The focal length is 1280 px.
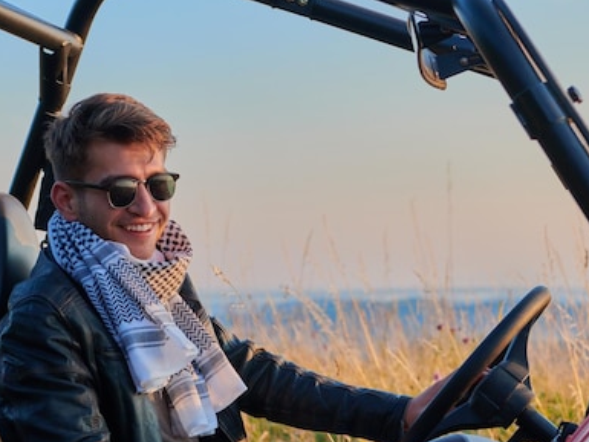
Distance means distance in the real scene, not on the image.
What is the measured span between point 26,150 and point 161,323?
831mm

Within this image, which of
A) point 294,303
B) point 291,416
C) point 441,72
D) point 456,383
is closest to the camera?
point 441,72

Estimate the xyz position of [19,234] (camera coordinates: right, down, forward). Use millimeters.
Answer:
(-640, 32, 2983)

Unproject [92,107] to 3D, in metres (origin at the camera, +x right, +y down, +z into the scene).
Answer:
(-0.45, -0.25, 2.87)

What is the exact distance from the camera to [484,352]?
270 centimetres

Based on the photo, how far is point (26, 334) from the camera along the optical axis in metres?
2.58

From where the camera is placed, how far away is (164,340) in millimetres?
2707

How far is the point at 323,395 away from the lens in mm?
3207

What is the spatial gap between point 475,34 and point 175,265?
46.6 inches

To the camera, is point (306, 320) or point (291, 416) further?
point (306, 320)

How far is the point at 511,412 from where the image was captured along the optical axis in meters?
2.65

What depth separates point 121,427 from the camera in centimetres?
261

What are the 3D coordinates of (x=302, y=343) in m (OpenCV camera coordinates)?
(0.04, 0.62, 6.50)

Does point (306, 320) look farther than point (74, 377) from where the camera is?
Yes

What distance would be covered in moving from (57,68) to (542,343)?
4.04 m

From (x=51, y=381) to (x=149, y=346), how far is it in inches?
9.1

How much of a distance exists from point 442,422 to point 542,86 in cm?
104

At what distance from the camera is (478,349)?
2.70 meters

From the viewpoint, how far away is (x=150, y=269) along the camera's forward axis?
111 inches

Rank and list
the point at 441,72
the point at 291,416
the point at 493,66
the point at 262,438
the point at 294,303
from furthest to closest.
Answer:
the point at 294,303 → the point at 262,438 → the point at 291,416 → the point at 441,72 → the point at 493,66

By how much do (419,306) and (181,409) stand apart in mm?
3652

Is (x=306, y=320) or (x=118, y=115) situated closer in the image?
(x=118, y=115)

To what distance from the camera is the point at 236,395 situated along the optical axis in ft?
9.55
